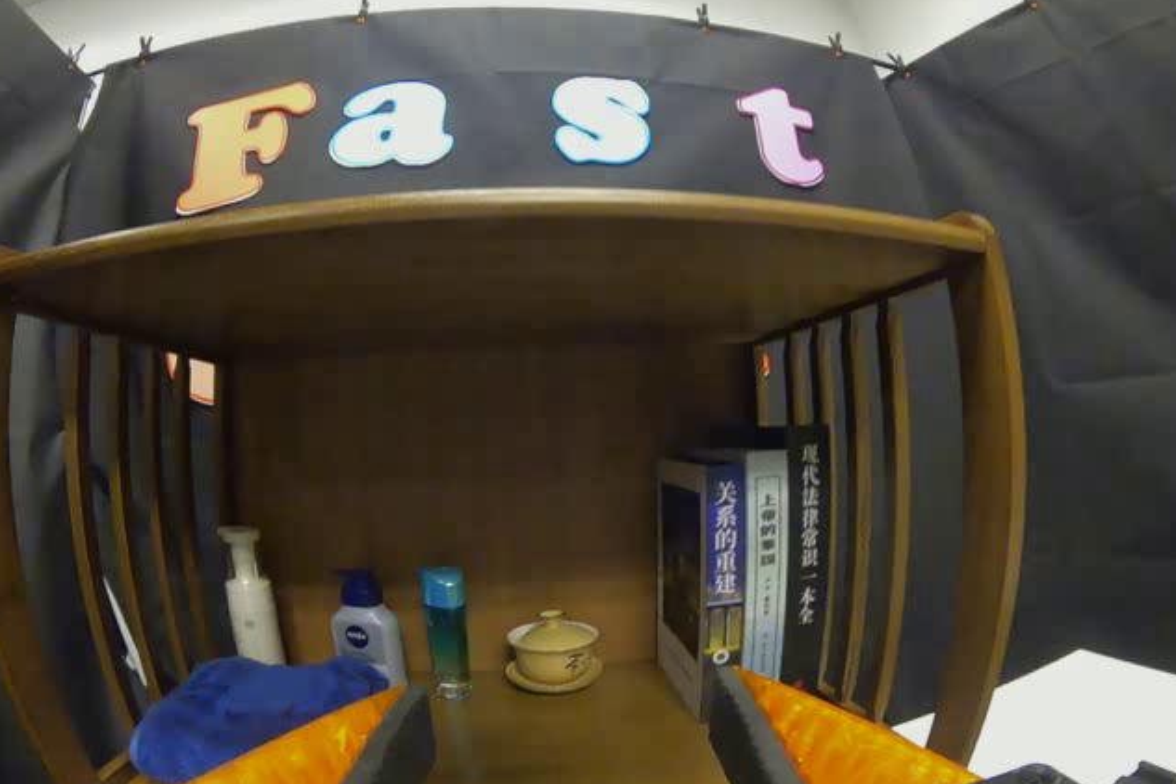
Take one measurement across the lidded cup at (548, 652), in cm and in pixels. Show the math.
True size ≈ 8.5 cm
Opposite edges: (504, 652), (599, 652)
Apparent size = 599 - 504 = 95 px
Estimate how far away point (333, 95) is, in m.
0.89
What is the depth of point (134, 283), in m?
0.25
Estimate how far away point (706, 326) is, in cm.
50.1
